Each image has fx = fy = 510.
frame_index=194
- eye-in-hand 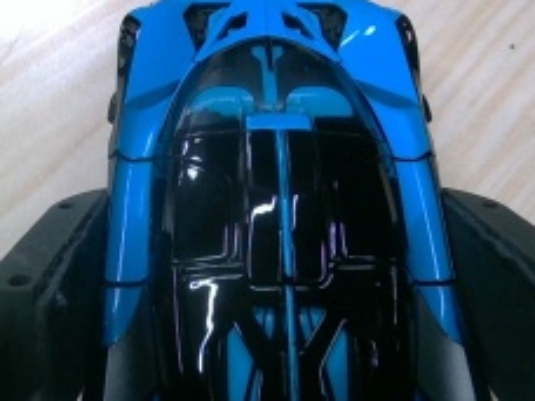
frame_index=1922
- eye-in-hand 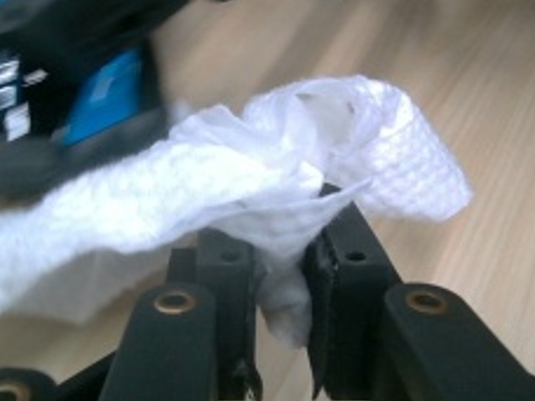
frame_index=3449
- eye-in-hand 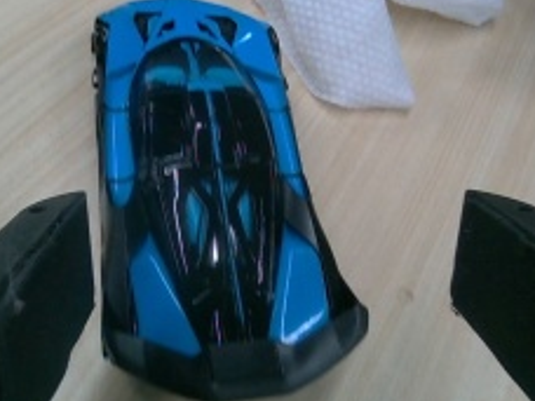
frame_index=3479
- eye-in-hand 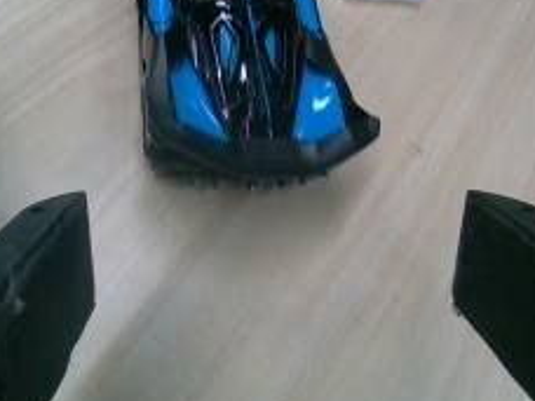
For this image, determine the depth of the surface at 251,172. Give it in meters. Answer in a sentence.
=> The surface at 251,172 sits about 0.139m away.
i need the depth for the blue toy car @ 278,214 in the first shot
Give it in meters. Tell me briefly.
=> Roughly 0.077m from the viewpoint.
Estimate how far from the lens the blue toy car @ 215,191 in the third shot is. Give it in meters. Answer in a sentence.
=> The depth is 0.146m.
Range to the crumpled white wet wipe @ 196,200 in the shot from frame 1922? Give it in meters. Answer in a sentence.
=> It's 0.085m away.
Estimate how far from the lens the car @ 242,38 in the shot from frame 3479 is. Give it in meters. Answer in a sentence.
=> I'd say 0.160m.
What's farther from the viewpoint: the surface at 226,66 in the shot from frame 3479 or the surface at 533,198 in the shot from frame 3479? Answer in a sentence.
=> The surface at 533,198 in the shot from frame 3479 is further.
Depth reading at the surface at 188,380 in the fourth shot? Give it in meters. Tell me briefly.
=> Looks like 0.139m.
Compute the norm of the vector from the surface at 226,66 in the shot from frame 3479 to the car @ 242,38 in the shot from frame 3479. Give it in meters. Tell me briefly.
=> About 0.013m apart.
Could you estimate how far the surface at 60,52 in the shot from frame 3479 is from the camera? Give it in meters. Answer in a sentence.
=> I'd say 0.176m.
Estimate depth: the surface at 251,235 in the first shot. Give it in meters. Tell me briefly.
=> About 0.076m from the camera.
